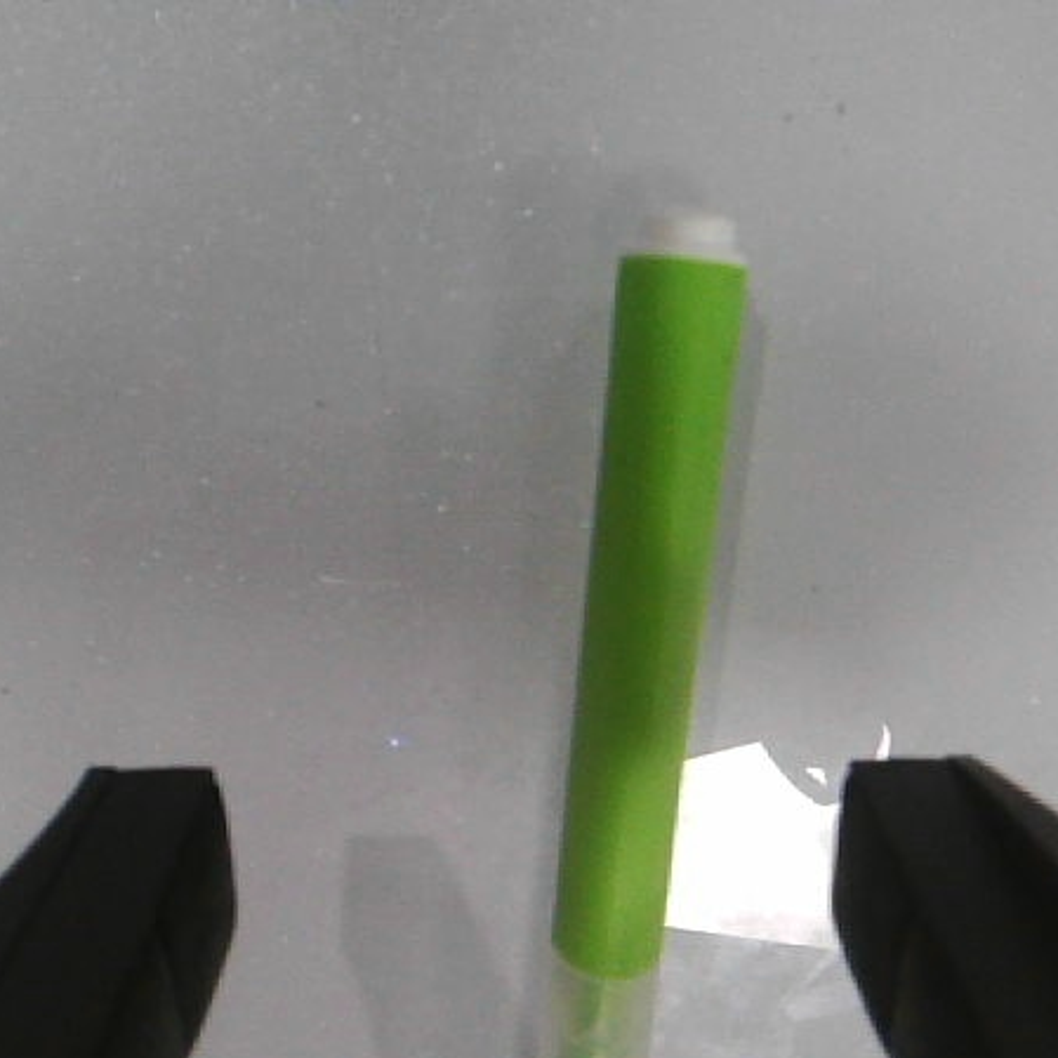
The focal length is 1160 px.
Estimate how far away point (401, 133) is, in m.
0.15
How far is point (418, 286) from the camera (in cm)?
15.2
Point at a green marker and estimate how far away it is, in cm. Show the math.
Location: (679, 307)
Endpoints: (581, 666), (694, 677)
Apparent size = sqrt((694 - 581)^2 + (677 - 666)^2) = 114 px
Physical size: about 1.4 cm
Depth = focal length * physical size / apparent size = 1160 * 1.4 / 114 = 14.2 cm
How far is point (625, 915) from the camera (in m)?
0.15
